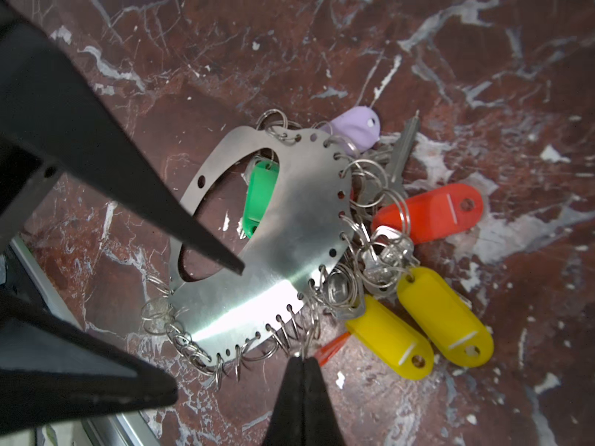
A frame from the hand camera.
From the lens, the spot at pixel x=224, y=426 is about 176 mm away.
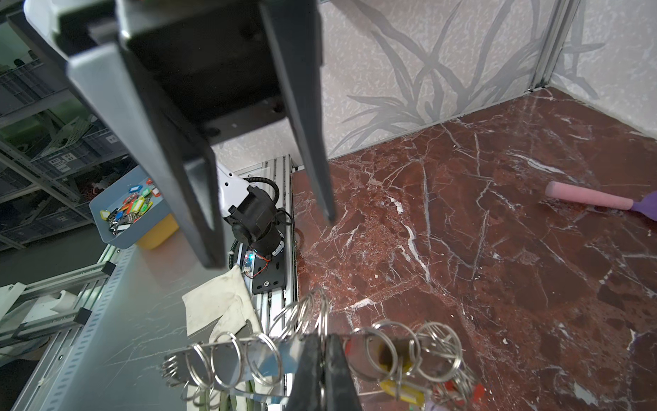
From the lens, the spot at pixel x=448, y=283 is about 394 mm away.
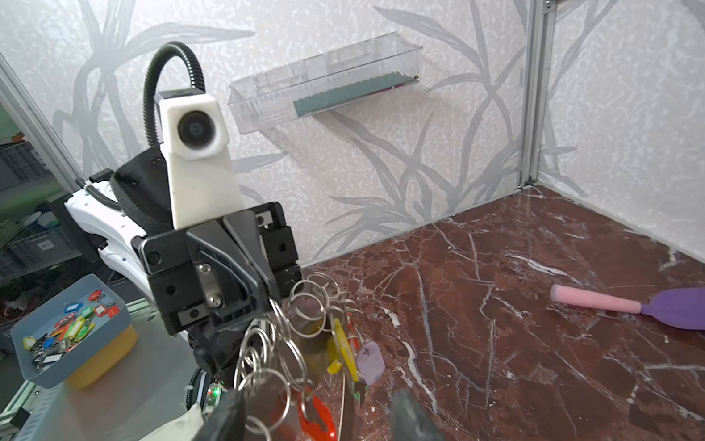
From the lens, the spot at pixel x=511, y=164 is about 860 mm away.
